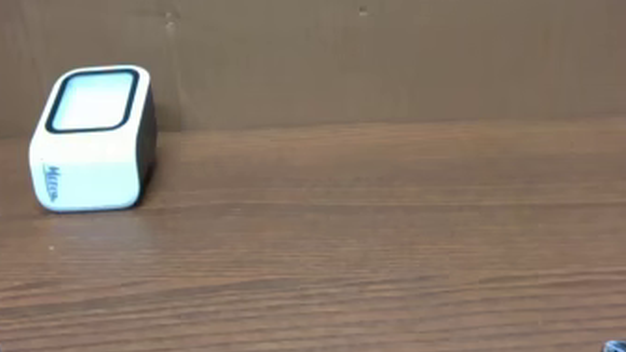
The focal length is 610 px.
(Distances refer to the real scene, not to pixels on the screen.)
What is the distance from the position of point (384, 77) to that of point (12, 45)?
1.281 feet

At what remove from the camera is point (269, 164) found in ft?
1.86

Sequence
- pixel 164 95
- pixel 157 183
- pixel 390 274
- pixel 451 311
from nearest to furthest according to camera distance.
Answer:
pixel 451 311, pixel 390 274, pixel 157 183, pixel 164 95

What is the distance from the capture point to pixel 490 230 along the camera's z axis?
45.1 cm

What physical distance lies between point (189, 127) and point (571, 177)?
38.4 centimetres

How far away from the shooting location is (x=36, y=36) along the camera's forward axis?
61.2 cm

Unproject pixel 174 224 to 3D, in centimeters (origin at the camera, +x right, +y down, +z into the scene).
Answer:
(-11.1, 3.8, 48.1)

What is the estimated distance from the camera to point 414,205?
48.9 centimetres

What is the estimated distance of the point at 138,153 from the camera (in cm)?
50.2

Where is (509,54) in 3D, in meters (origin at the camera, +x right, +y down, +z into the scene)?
(0.196, -0.121, 0.605)

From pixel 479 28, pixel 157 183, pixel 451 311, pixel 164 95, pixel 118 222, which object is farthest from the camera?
pixel 164 95

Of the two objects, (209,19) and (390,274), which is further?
(209,19)

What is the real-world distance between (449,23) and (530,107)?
0.414 feet

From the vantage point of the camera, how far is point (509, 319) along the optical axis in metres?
0.37

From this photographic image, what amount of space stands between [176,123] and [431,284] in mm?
364

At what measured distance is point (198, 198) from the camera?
1.695ft

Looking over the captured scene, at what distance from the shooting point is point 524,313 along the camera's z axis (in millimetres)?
370

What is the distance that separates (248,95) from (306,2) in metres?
0.12

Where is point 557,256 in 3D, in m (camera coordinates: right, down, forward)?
(0.167, 0.054, 0.419)

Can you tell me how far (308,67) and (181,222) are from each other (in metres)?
0.23

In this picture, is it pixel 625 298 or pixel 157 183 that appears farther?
pixel 157 183

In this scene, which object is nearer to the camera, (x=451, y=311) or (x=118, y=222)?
(x=451, y=311)

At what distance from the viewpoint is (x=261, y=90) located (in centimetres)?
63.3
